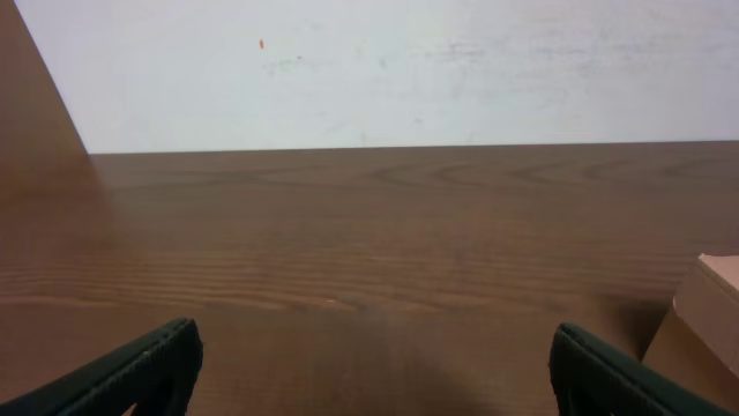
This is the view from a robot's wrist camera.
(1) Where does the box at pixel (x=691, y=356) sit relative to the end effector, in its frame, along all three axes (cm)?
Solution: right 19.2, down 10.6 and forward 9.1
